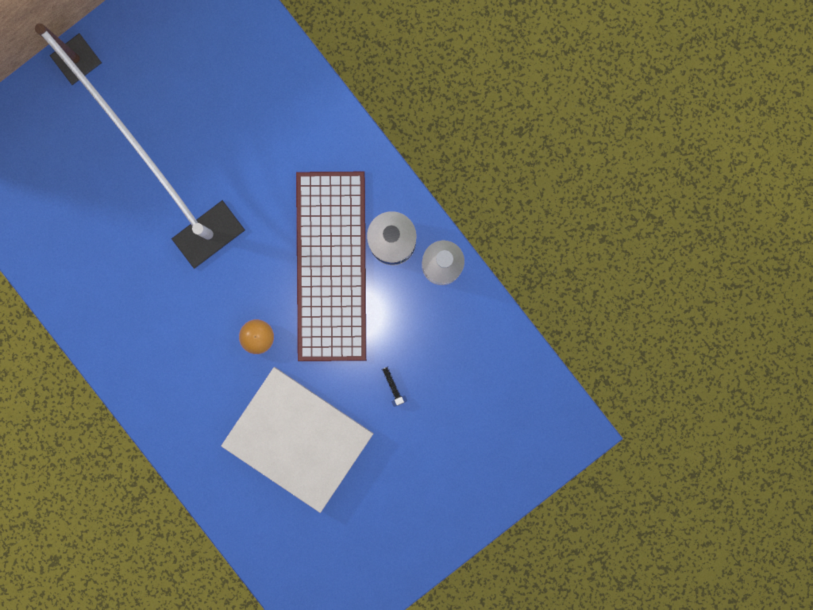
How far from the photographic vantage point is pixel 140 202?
3.974 m

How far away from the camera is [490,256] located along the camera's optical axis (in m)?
4.614

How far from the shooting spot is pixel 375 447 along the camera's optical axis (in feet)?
13.009

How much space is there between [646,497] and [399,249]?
116.8 centimetres

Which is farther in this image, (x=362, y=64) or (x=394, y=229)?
(x=362, y=64)

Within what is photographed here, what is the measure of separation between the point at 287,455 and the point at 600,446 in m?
0.591

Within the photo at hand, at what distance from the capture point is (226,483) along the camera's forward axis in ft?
13.005

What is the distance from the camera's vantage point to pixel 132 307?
3970mm

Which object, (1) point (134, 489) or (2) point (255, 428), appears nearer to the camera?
(2) point (255, 428)

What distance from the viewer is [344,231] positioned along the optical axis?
395.5 cm

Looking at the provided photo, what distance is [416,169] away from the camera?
461.8 cm

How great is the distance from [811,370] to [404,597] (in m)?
1.177

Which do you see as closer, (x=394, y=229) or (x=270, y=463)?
(x=394, y=229)

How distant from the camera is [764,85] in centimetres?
462.1

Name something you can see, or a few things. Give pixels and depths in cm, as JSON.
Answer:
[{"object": "keyboard", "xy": [331, 266], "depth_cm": 395.7}, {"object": "bottle", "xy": [391, 238], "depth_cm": 366.1}]

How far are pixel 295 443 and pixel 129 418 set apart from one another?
323 mm

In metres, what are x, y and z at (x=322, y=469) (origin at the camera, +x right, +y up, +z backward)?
(-0.157, -0.307, -3.925)

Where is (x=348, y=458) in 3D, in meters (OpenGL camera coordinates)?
(-0.109, -0.288, -3.925)
